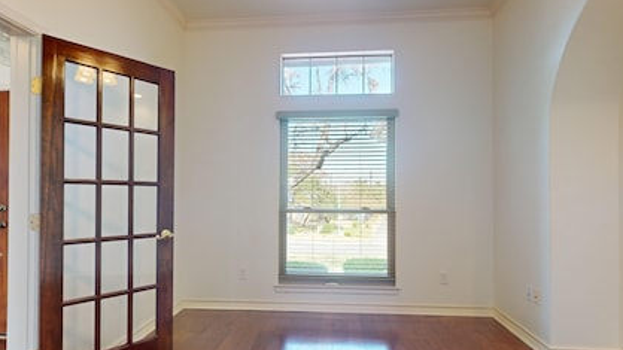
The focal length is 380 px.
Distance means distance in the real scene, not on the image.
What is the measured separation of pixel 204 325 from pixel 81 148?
6.73 ft

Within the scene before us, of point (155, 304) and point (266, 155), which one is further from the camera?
point (266, 155)

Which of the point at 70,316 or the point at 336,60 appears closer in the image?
the point at 70,316

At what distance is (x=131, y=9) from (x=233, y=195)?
198cm

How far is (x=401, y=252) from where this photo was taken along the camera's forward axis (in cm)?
399

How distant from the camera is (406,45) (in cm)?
410

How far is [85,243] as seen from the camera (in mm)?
2365

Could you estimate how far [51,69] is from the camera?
220 centimetres

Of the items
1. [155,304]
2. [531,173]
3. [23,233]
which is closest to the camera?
[23,233]

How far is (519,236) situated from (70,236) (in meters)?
3.52

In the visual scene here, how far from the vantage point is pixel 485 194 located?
3967mm

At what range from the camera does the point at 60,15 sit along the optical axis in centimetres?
238

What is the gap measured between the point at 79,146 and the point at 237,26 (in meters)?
2.44

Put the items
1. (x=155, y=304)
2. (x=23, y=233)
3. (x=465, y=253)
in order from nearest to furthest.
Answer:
1. (x=23, y=233)
2. (x=155, y=304)
3. (x=465, y=253)

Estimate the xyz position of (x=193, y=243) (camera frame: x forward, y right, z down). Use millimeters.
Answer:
(4162, -1323, 774)

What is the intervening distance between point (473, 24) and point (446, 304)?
2.95m

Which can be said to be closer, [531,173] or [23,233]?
[23,233]

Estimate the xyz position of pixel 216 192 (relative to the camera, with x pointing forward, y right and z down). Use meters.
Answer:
(4.18, -1.05, 0.21)

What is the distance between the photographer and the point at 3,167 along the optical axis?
10.7 feet

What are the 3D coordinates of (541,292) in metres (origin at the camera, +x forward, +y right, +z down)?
(2.98, 1.84, 0.95)

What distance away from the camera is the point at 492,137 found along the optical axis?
3963 mm

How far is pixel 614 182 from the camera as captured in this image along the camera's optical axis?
2.83 m

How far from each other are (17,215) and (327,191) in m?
2.72
